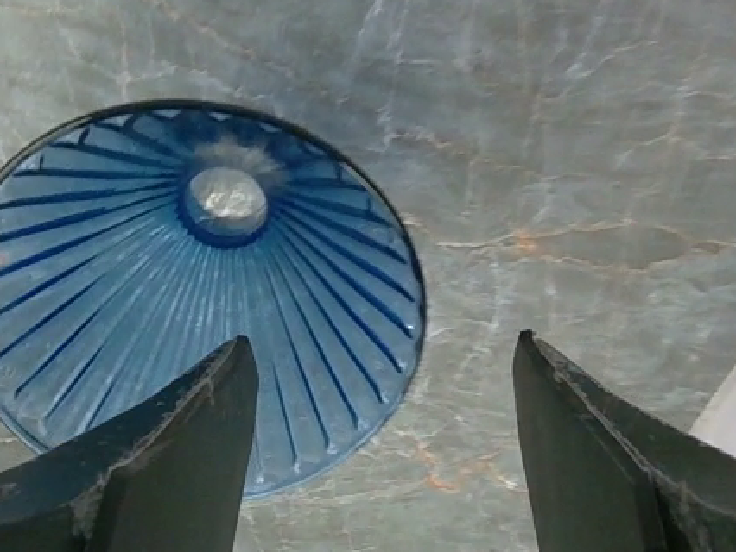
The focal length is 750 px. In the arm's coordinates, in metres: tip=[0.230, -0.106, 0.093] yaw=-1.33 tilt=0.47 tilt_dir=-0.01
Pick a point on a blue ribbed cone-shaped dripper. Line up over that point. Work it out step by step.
Blue ribbed cone-shaped dripper: pixel (178, 228)
Going straight down, the gripper lands at: (351, 202)
Gap right in the image ~ -0.050 m
Gap up in the image ~ 0.001 m
Image right, in the arm's axes = (cos(yaw), sin(yaw)) = (cos(-1.33), sin(-1.33)) = (0.238, -0.971)
Image up, in the arm's axes = (-sin(yaw), cos(yaw)) = (0.971, 0.238)
Move = gap right * image right + gap up * image up = -0.050 * (0.238, -0.971) + 0.001 * (0.971, 0.238) = (-0.011, 0.049) m
New position = tip + move = (0.230, -0.106) + (-0.011, 0.049) = (0.219, -0.057) m
Length of the move = sqrt((-0.011)**2 + 0.049**2) = 0.050 m
Lined up to begin with (within 0.02 m)? 0.050 >= 0.02, so no
